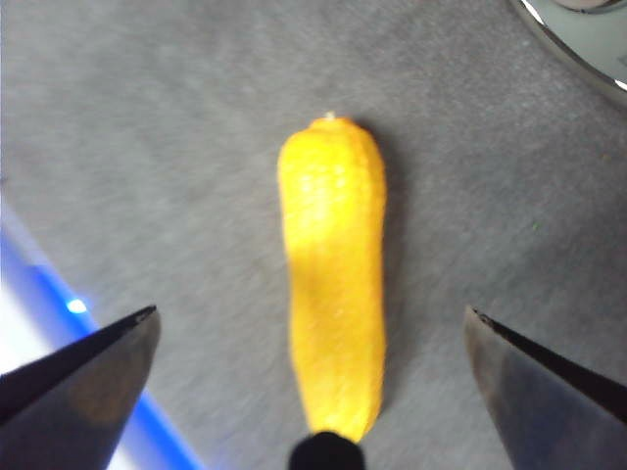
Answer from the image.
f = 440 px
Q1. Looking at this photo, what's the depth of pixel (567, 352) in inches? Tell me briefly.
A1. Around 7.6 inches.

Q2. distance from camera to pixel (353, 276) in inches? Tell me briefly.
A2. Its depth is about 6.9 inches.

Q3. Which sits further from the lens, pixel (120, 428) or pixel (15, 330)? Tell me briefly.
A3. That would be pixel (15, 330).

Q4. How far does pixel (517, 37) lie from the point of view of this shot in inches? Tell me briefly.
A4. About 7.5 inches.

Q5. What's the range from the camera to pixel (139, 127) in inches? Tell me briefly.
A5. About 8.4 inches.

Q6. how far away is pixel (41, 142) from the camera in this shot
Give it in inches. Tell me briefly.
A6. Its depth is about 8.7 inches.

